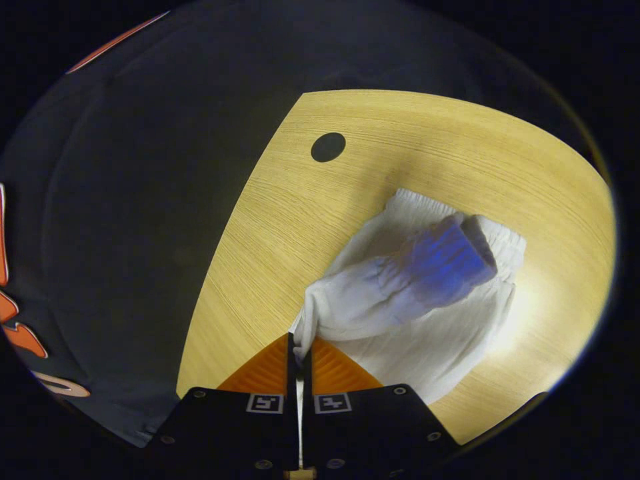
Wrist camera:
which one closer to camera, the surface at (173,214) or the surface at (298,305)? Reply in plain English.
The surface at (298,305).
The table at pixel (280,219) — depth? Report lengths in centimetres. Reply in plain English.
About 30.5 cm.
What is the depth value of the surface at (299,250)? Report lengths in centimetres. Reply in plain English.
The camera is 27.3 cm from the surface at (299,250).
